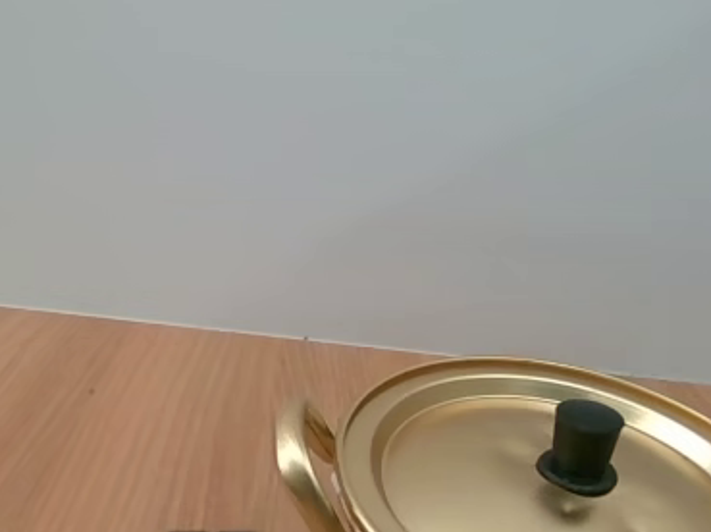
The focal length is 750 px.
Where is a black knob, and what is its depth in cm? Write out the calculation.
Location: (575, 465)
Edges: (570, 490), (602, 403)
Span in pixels = sqrt((602 - 570)^2 + (490 - 403)^2) = 93 px
Physical span: about 3.2 cm
Depth = focal length * physical span / span in pixels = 750 * 3.2 / 93 = 25.8 cm
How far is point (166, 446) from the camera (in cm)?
38.6
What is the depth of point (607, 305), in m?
0.478
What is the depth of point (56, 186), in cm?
46.7
